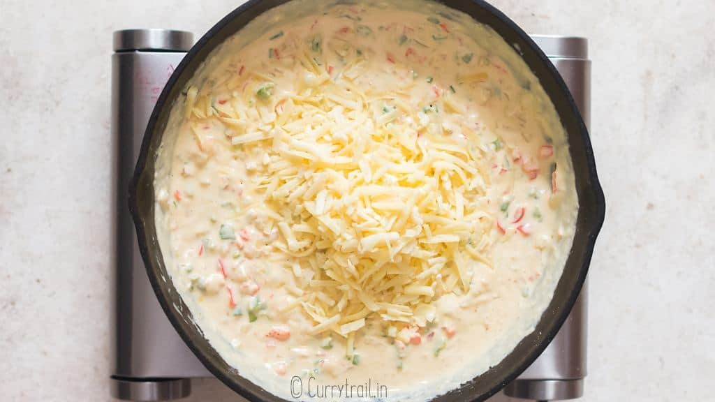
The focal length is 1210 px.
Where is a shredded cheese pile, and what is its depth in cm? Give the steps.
Pixel: (362, 194)
Endpoints: (255, 76), (459, 292)
Apparent size = √((459 - 255)² + (292 - 76)²) = 297 px
Actual size ≈ 17.4 cm
Depth = focal length · actual size / apparent size = 1210 · 17.4 / 297 = 70.9 cm
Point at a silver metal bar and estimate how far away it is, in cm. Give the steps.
Pixel: (131, 284)
Endpoints: (137, 32), (146, 398)
Apparent size = √((146 - 137)² + (398 - 32)²) = 366 px
Actual size ≈ 22.4 cm
Depth = focal length · actual size / apparent size = 1210 · 22.4 / 366 = 74.1 cm
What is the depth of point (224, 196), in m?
0.711
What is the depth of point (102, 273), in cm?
78.7
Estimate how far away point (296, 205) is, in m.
0.703
